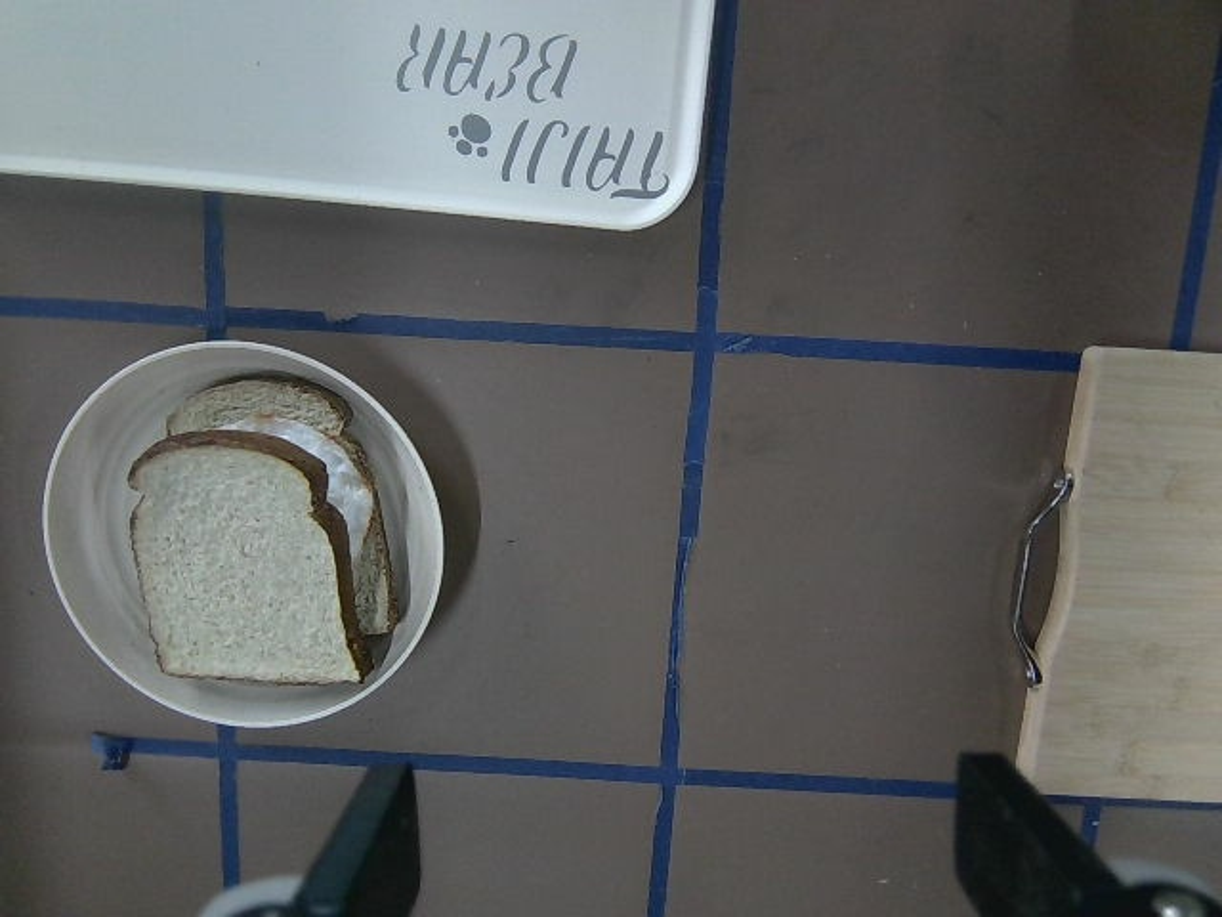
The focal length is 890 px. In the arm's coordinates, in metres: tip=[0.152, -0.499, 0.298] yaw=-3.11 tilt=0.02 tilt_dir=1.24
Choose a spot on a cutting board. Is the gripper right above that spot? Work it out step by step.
Cutting board: at (1121, 721)
Going straight down, the gripper lands at: (644, 493)
Error right in the image ≈ 0.247 m
Error up in the image ≈ -0.125 m
Image right, in the arm's axes = (cos(yaw), sin(yaw)) = (cos(-3.11), sin(-3.11)) = (-1.000, -0.032)
Image up, in the arm's axes = (-sin(yaw), cos(yaw)) = (0.032, -1.000)
Move = error right × image right + error up × image up = 0.247 × (-1.000, -0.032) + (-0.125) × (0.032, -1.000) = (-0.251, 0.117) m
New position = tip + move = (0.152, -0.499) + (-0.251, 0.117) = (-0.099, -0.382) m
Length of the move = √((-0.251)² + 0.117²) = 0.277 m
Lined up (within 0.02 m)? 0.277 ≥ 0.02, so no
